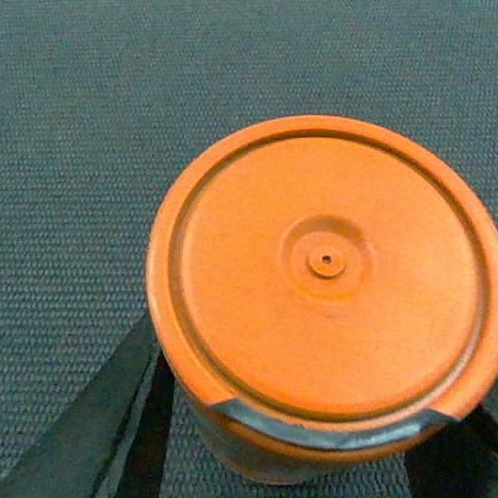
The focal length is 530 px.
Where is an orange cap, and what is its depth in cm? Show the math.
Position in the image: (329, 276)
Endpoints: (166, 351), (489, 216)
Span in pixels = sqrt((489 - 166)**2 + (351 - 216)**2) = 350 px
Real span ~ 4.5 cm
Distance from the camera = focal length * real span / span in pixels = 530 * 4.5 / 350 = 6.8 cm
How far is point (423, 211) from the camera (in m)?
0.07
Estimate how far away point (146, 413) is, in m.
0.07
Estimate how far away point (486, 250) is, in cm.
6.8
